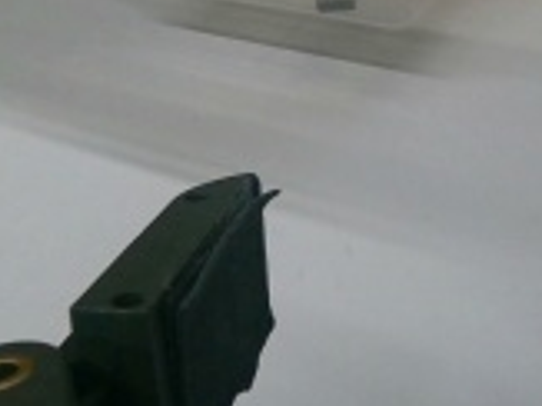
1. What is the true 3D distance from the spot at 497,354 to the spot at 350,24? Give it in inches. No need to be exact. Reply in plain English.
About 6 inches apart.
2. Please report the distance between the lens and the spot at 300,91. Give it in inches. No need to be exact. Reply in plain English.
Maybe 9 inches.
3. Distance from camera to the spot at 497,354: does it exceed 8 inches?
no
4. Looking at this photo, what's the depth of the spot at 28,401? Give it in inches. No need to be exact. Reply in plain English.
3 inches or so.
